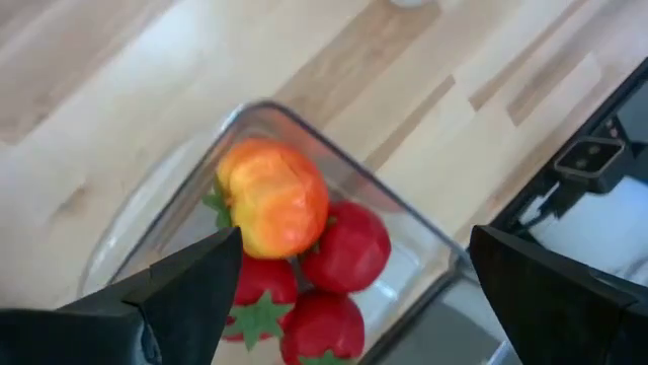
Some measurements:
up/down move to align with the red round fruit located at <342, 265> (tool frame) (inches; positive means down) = 3
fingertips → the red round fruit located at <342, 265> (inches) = 4
